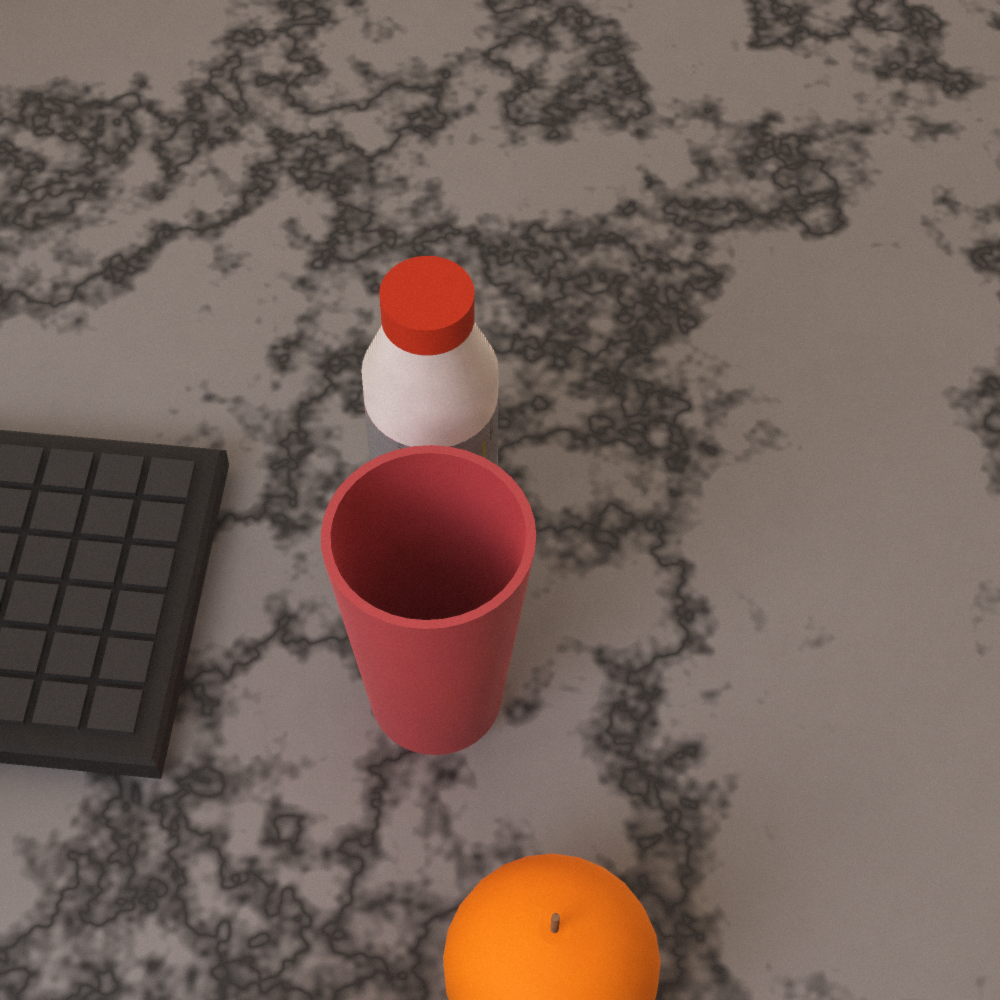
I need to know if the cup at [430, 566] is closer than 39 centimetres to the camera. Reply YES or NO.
NO
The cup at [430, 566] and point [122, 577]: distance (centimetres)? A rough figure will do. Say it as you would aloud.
twelve centimetres
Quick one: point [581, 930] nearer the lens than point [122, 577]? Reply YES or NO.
YES
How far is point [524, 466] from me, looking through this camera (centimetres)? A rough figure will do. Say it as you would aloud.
seventy-three centimetres
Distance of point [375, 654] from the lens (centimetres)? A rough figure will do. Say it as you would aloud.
sixty centimetres
